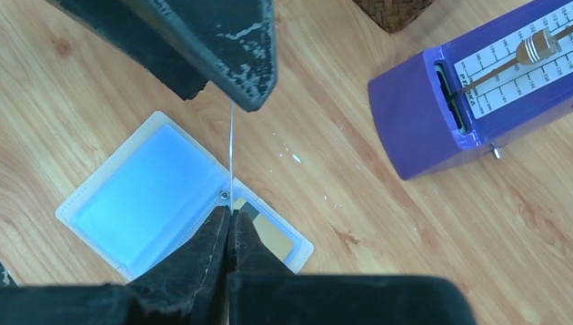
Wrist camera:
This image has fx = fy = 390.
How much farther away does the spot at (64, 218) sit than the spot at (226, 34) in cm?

The spot at (64, 218) sits 15 cm further back.

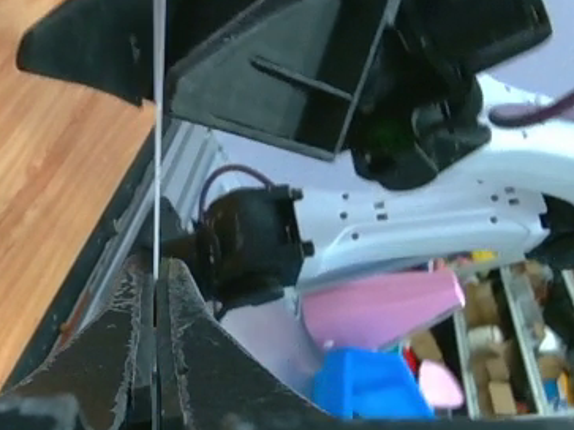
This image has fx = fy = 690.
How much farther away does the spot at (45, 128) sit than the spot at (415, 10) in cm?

The spot at (45, 128) sits 21 cm further back.

